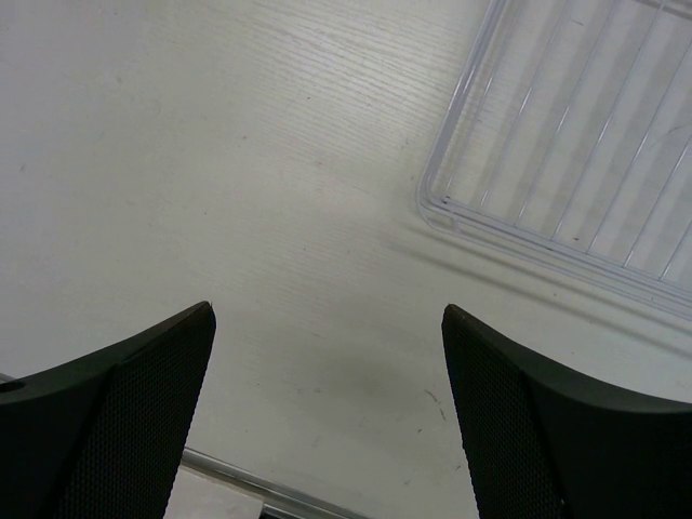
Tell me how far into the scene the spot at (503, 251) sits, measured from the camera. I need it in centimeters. 34.9 centimeters.
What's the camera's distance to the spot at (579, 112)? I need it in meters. 0.325 meters.
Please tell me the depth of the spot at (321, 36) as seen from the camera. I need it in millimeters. 331 millimeters.
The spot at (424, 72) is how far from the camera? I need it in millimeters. 330 millimeters.
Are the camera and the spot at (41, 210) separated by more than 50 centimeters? No.
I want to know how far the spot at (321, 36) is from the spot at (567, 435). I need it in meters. 0.341 meters.
